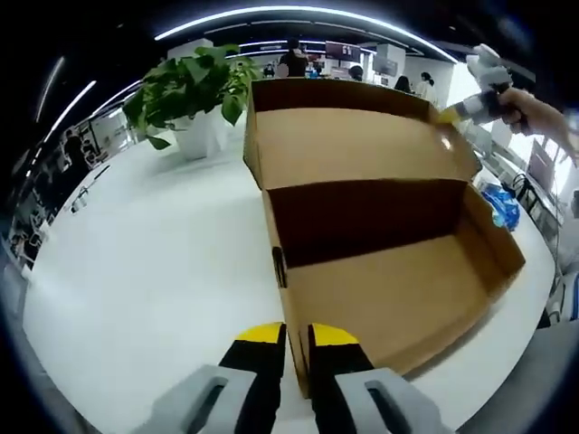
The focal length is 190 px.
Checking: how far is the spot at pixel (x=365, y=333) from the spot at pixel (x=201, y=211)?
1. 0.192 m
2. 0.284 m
2. 0.284 m
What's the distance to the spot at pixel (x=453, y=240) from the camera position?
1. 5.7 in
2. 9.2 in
2. 9.2 in
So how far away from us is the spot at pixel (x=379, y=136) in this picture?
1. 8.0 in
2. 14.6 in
1. 8.0 in
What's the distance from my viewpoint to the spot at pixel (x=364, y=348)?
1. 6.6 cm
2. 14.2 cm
2. 14.2 cm
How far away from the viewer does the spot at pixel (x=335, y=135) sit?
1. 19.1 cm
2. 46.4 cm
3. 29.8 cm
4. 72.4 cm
1. 19.1 cm
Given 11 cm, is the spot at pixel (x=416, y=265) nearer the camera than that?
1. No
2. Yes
1. No
